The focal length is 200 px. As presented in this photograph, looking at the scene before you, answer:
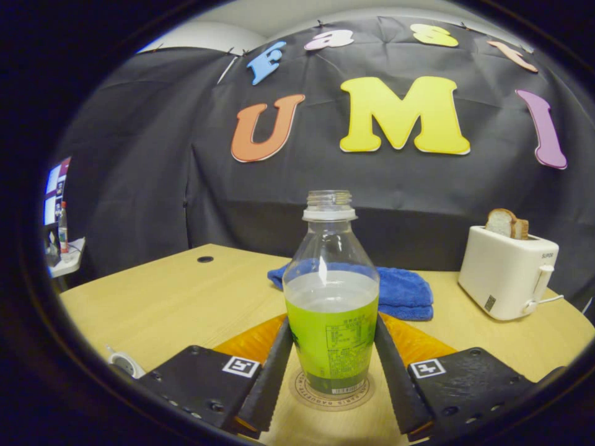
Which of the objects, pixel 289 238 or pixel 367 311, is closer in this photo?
pixel 367 311

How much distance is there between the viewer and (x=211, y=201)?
2.927 ft

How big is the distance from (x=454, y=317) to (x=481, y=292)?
0.085 meters

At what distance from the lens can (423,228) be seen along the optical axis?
0.420 meters

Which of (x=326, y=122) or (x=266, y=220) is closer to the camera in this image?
(x=326, y=122)

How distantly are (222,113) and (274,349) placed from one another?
120.1 cm

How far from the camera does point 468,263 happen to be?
11.96 inches

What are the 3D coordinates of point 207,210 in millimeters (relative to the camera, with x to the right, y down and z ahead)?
(-444, -68, 909)

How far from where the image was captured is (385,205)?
0.466m

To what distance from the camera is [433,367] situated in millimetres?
46

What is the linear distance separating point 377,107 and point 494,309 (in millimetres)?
630

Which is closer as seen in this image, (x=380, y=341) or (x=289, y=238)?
(x=380, y=341)

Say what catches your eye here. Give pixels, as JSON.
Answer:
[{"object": "coaster", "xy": [331, 401]}, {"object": "water bottle", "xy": [331, 310]}]

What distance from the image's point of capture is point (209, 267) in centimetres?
51.6

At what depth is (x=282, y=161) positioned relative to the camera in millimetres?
648

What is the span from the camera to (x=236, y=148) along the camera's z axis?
79.5 centimetres

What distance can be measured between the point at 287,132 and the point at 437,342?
728 mm

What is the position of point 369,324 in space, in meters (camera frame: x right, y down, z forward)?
(0.040, 0.070, 0.099)
